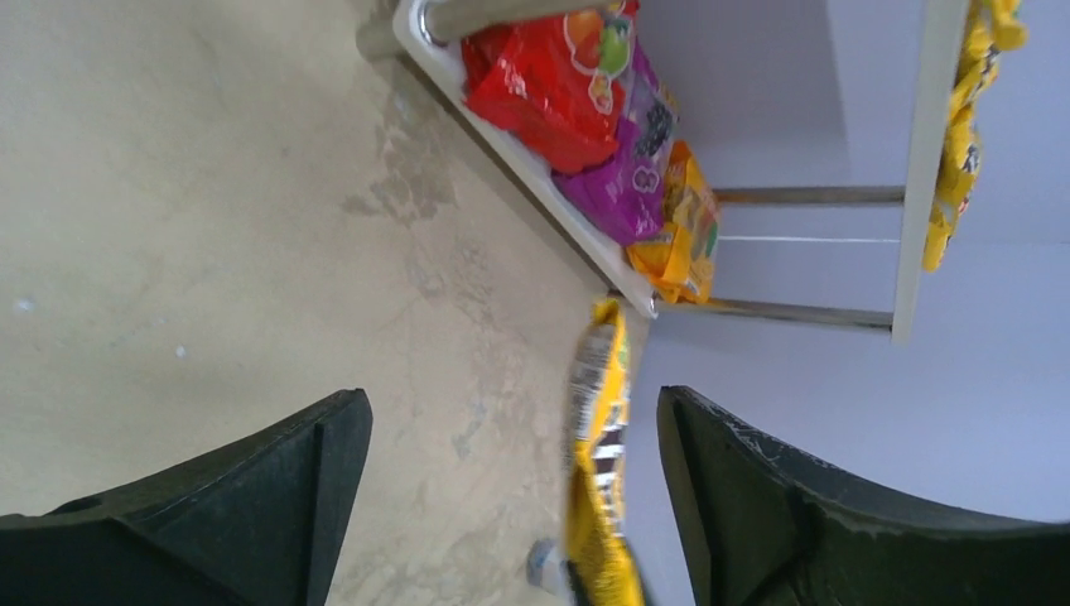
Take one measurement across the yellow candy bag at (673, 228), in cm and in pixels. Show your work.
Actual size: about 18.8 cm
Edge pixels: (666, 300), (682, 142)
Size in pixels = sqrt((682 - 666)^2 + (300 - 142)^2) = 159 px
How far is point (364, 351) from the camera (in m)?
0.411
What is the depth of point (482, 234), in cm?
51.3
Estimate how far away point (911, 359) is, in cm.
72.1
